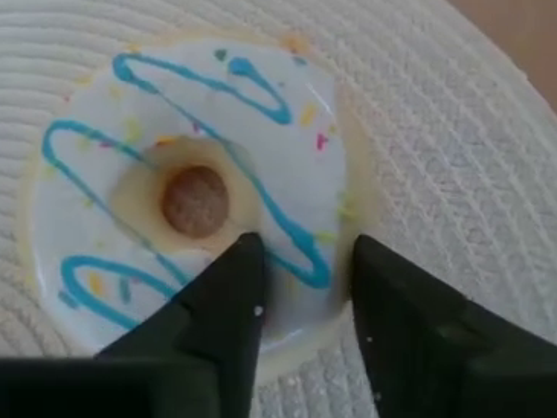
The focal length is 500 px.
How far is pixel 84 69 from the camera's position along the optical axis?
136mm

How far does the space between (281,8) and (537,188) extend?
76 mm

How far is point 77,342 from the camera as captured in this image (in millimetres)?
109

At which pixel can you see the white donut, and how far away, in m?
[196, 200], 0.113 m

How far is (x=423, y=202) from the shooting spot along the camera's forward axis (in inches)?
4.45

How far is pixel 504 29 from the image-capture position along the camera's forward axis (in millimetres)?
119

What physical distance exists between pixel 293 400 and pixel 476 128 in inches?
2.89

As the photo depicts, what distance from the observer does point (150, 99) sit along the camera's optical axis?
10.9 cm

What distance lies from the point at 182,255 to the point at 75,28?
3.19 inches

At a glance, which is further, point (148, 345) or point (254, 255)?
point (254, 255)

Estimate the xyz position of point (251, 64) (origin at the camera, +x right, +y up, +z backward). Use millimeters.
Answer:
(-6, 32, -107)

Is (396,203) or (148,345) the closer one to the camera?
(148,345)

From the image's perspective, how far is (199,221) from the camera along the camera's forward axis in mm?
111

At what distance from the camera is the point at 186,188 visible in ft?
0.373

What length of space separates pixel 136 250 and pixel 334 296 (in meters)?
0.044

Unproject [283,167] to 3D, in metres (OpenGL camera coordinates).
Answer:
(0.001, 0.009, -0.104)

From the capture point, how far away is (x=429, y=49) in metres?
0.119

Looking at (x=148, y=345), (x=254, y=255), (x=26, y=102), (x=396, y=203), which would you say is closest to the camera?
(x=148, y=345)
